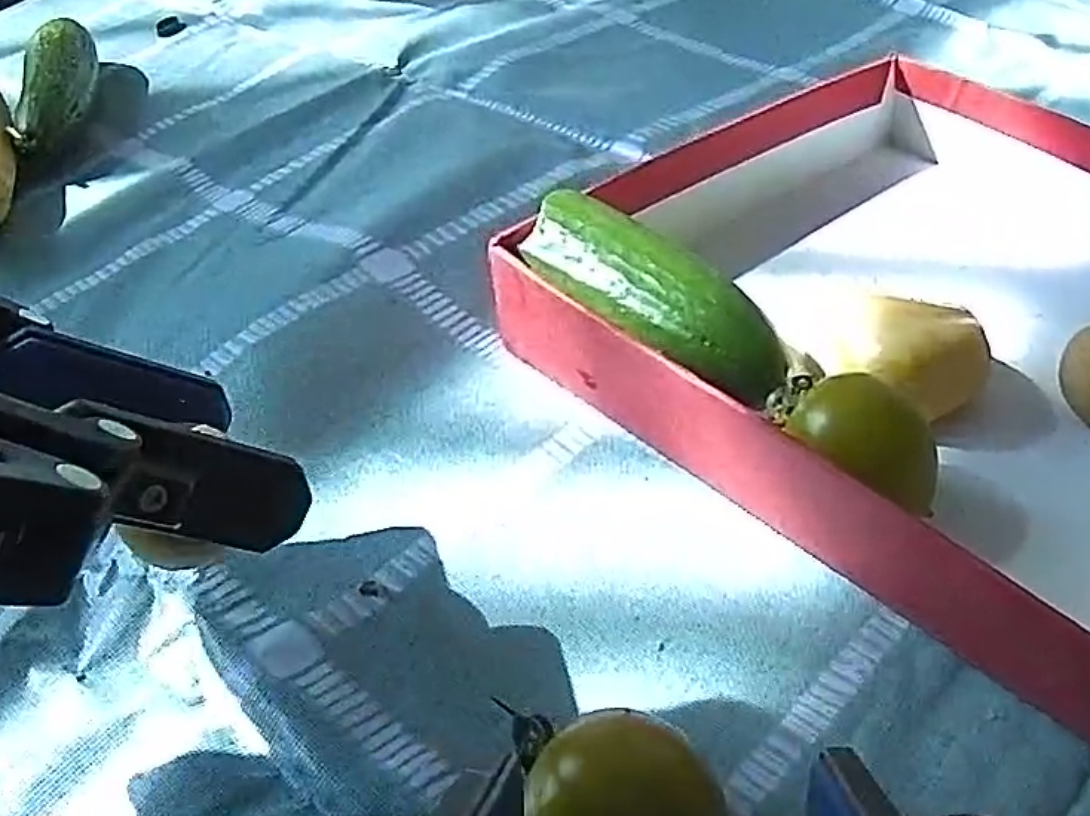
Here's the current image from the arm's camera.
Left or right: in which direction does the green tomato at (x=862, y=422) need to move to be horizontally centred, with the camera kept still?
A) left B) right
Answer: A) left
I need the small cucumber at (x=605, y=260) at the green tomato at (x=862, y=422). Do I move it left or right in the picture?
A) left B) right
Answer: B) right
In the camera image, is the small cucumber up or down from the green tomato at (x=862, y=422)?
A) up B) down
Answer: A) up
